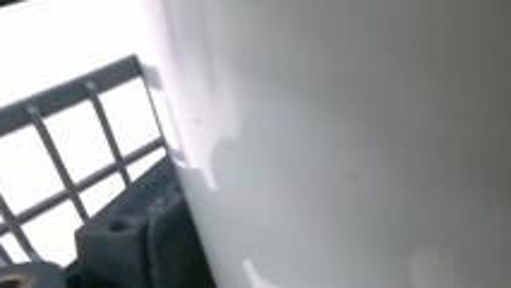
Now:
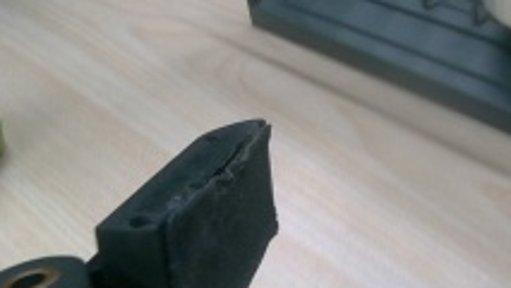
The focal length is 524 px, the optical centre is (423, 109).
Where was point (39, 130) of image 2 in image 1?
out of view
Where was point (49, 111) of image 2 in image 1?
out of view
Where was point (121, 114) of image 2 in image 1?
out of view
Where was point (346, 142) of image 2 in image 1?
out of view
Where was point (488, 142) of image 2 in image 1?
out of view
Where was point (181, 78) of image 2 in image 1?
out of view
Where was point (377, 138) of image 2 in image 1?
out of view
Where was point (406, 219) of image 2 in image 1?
out of view
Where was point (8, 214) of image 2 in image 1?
out of view
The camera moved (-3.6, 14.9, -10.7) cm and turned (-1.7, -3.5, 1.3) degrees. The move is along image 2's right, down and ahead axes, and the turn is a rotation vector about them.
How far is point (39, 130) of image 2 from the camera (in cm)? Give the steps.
Match in image 1: out of view, so can't triangulate
Depth ≈ 24.4 cm
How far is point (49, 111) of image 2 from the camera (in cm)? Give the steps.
Match in image 1: out of view, so can't triangulate
Depth ≈ 25.6 cm
